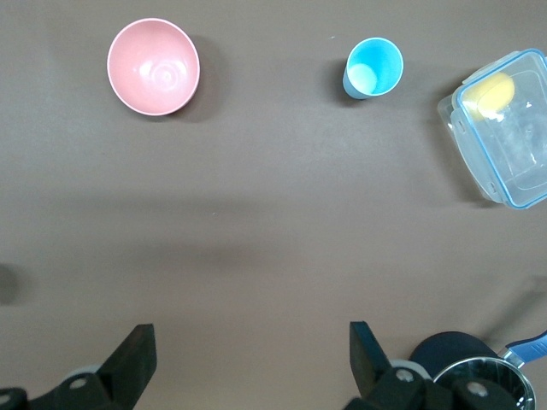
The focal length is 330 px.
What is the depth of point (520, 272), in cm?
56.7
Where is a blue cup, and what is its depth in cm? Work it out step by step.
Location: (373, 73)
Edges: (373, 38), (373, 96)
Size in the image = 96 − 38 = 58 px
Actual size ≈ 8.9 cm
Depth = focal length × actual size / size in the image = 330 × 8.9 / 58 = 50.6 cm
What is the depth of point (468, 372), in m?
0.506
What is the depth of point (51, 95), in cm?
53.5
